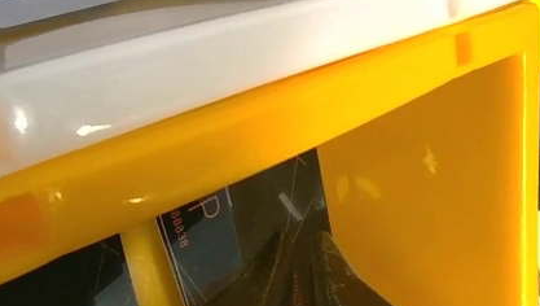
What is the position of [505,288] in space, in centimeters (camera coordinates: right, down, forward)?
(6.5, 3.7, 14.9)

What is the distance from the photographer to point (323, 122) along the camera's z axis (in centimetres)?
8.7

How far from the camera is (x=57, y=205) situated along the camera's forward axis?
2.46 inches

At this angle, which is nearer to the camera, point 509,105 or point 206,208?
point 509,105

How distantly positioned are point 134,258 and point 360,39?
9.0 cm

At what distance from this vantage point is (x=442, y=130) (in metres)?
0.147

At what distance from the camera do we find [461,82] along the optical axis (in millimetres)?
138

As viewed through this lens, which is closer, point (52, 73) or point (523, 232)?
point (52, 73)

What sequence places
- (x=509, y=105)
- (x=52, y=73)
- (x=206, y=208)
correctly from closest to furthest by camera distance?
1. (x=52, y=73)
2. (x=509, y=105)
3. (x=206, y=208)

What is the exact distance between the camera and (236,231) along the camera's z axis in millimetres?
173

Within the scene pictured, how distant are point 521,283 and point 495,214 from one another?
0.071 ft

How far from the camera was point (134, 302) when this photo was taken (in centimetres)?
15.2

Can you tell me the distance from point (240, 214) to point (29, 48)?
7.9 centimetres

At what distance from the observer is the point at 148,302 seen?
0.153 metres

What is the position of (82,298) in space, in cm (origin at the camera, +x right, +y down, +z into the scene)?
(-4.7, 3.7, 14.1)

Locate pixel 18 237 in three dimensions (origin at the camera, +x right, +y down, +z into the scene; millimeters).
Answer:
(-26, 9, 60)

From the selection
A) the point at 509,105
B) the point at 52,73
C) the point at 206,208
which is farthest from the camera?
the point at 206,208

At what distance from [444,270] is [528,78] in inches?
2.45

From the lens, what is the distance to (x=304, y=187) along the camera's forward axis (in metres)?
0.188

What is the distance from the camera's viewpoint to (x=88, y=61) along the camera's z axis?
64 mm

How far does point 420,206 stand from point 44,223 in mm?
121
